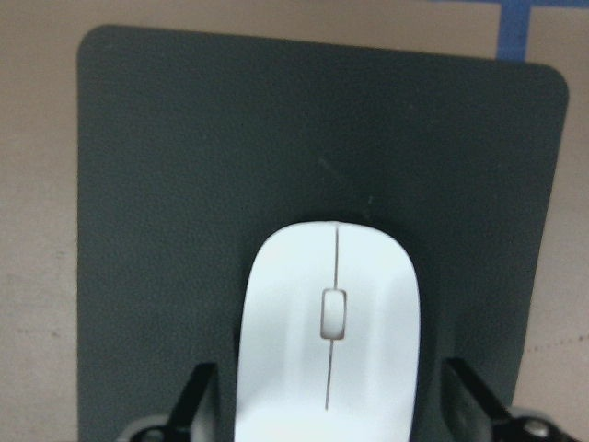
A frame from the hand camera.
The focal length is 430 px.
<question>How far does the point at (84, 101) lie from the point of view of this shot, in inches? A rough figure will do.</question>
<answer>6 in</answer>
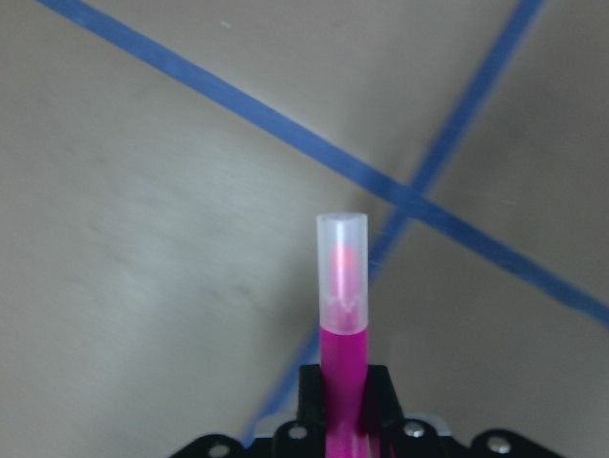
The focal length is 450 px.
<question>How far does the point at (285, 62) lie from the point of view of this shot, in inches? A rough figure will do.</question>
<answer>8 in</answer>
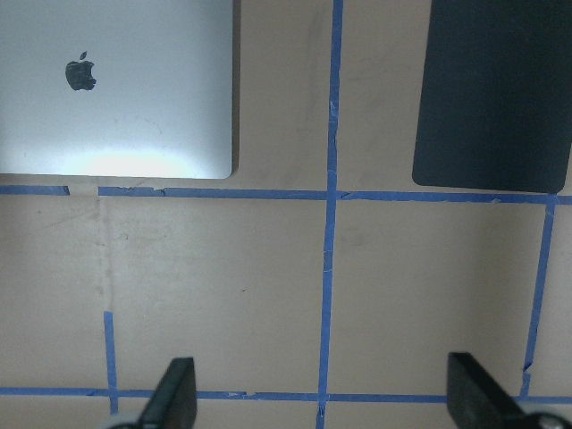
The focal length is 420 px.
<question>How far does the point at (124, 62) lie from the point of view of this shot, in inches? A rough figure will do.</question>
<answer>16 in</answer>
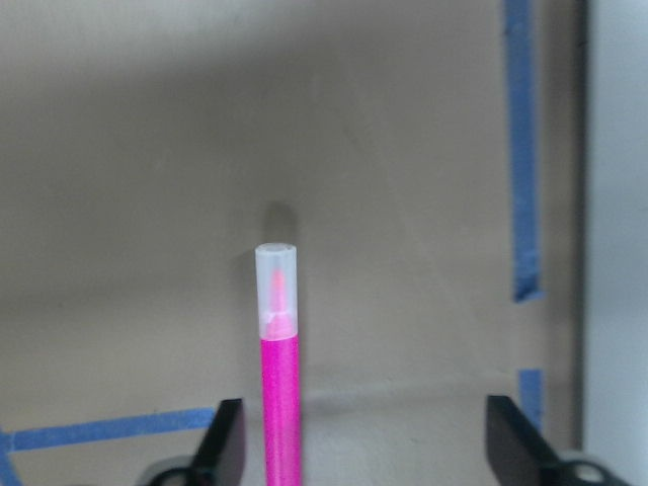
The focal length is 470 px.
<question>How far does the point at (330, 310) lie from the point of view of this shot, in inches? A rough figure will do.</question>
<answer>8 in</answer>
